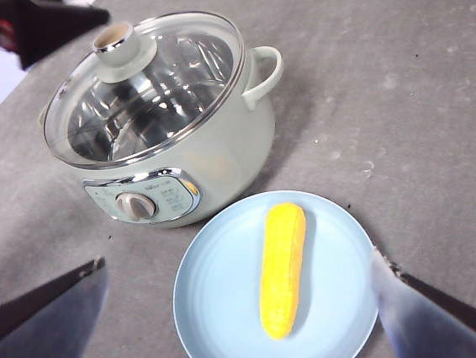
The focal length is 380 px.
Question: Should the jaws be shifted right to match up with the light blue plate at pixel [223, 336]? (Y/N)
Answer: N

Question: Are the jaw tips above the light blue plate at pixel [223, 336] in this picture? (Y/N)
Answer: Y.

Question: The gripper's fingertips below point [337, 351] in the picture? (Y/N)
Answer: N.

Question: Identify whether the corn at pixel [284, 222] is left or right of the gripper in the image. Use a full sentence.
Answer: Relative to the end effector, the corn at pixel [284, 222] falls on the right.

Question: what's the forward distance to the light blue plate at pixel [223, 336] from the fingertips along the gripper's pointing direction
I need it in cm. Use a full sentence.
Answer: The remaining forward travel before the fingers are even with the light blue plate at pixel [223, 336] is 17.1 centimetres.

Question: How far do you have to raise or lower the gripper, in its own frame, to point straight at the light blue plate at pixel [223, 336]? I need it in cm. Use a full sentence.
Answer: The TCP, moving up or down in the gripper's own frame to center on the light blue plate at pixel [223, 336], needs to go 18.3 centimetres down.

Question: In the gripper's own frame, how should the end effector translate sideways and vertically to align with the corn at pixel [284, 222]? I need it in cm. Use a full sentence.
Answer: The in-plane displacement from the gripper axis to the corn at pixel [284, 222] amounts to 4.2 centimetres right and 8.7 centimetres down.

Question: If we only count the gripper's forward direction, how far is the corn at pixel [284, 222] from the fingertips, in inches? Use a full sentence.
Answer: The fingertips would draw level with the corn at pixel [284, 222] after a forward move of 8.6 inches.

